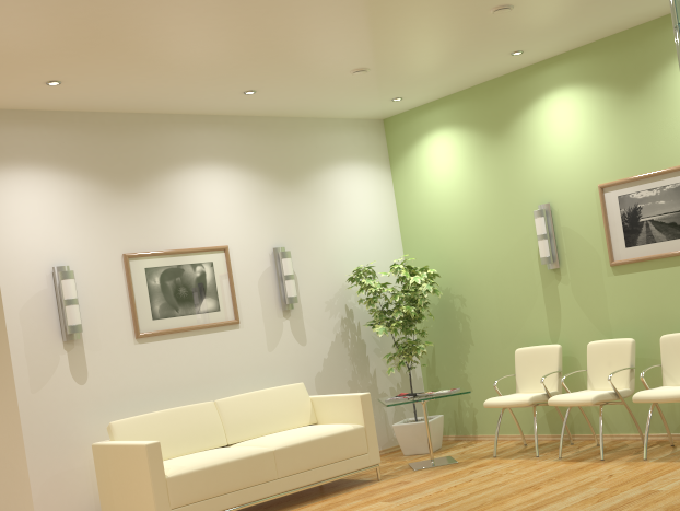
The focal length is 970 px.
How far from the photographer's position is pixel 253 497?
727 cm

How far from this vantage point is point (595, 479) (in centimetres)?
665

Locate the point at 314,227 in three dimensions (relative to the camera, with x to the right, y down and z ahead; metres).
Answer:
(-0.24, -0.27, 9.34)

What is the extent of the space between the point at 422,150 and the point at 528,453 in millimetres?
3233

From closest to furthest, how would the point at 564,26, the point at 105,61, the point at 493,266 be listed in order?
the point at 105,61 < the point at 564,26 < the point at 493,266

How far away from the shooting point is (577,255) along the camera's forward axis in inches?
327

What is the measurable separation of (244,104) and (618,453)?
4.31m

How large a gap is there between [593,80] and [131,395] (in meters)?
4.60

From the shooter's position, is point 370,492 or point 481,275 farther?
point 481,275

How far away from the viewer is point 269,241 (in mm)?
8984

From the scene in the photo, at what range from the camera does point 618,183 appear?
7901mm

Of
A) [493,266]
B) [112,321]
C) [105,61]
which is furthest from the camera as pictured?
[493,266]

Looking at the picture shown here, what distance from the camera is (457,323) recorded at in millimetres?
9484

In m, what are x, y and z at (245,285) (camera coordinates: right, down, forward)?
(-0.84, 0.27, 8.75)

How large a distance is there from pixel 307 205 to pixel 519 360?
249 centimetres

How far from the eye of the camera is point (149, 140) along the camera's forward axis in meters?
8.37

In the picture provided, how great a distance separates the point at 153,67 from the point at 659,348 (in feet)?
14.7

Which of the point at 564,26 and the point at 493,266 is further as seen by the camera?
the point at 493,266

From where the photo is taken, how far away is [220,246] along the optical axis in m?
8.62

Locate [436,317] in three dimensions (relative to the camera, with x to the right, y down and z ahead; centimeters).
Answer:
(97, 63, 970)

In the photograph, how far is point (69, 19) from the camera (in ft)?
19.1

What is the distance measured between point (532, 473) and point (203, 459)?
8.15ft
